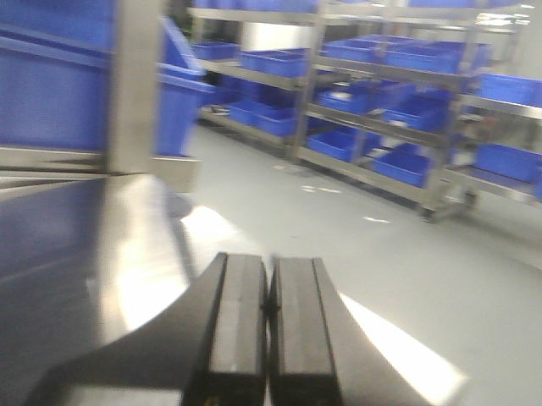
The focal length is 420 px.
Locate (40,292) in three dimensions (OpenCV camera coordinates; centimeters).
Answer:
(-19.4, 9.5, 37.4)

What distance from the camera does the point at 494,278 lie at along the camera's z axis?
213.9cm

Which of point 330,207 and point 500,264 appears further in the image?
point 330,207

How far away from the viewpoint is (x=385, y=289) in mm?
1935

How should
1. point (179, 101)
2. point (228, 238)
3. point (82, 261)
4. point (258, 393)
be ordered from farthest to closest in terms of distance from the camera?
point (179, 101), point (228, 238), point (82, 261), point (258, 393)

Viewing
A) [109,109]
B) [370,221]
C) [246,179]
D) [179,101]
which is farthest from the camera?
[246,179]

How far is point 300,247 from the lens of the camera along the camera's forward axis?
7.328ft

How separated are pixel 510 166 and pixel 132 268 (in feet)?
9.163

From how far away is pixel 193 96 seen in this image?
0.796 m

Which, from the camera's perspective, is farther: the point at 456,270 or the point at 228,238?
the point at 456,270

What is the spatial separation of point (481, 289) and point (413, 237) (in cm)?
52.6

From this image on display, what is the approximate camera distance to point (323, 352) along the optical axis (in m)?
0.078

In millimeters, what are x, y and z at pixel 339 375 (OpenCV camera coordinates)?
(13, 32, 71)

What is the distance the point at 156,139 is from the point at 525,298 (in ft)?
6.411

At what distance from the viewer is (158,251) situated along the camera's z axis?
48.3 centimetres

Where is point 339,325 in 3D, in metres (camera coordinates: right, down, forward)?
(0.016, 0.029, 0.087)

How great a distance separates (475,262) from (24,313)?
2360 millimetres

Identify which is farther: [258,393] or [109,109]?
[109,109]

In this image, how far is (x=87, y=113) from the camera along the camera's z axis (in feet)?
2.291

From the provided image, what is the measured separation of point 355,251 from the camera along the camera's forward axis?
2.252 metres

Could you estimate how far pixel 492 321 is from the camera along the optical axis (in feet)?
5.877

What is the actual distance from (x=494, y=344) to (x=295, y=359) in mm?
1905

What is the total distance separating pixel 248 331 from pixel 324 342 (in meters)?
0.015
